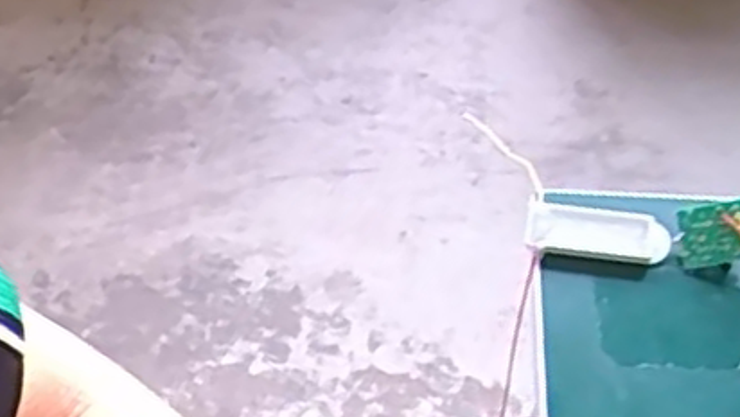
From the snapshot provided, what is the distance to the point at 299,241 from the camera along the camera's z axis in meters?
1.488

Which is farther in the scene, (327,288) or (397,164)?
(397,164)

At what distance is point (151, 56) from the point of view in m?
1.793

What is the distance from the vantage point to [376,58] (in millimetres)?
1798

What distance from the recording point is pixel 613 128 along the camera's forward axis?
167.0cm

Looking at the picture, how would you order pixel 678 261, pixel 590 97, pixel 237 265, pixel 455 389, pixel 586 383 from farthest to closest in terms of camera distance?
pixel 590 97 > pixel 237 265 > pixel 455 389 > pixel 678 261 > pixel 586 383

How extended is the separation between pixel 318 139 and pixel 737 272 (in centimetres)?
124.8

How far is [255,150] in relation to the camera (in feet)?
5.266

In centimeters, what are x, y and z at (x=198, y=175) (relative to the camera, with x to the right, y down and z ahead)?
(-24.4, -4.7, 157.5)

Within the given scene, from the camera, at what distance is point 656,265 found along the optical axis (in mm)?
450

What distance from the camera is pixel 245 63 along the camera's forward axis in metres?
1.785

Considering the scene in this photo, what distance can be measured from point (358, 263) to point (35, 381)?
1.174 m

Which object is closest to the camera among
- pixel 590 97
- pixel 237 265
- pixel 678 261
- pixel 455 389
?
pixel 678 261

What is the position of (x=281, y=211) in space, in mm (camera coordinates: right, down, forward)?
(-122, 4, 1519)

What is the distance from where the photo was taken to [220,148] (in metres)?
1.600

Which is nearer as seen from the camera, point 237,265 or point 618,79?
point 237,265

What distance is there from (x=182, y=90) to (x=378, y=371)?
641 mm

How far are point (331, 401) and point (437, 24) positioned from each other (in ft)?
2.598

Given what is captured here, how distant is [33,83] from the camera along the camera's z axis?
1.773 m

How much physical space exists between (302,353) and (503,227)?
1.119 ft

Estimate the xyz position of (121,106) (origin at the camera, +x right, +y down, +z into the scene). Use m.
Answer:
(-0.385, -0.157, 1.713)

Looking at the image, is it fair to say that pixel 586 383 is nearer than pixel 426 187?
Yes

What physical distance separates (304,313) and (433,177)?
0.991ft
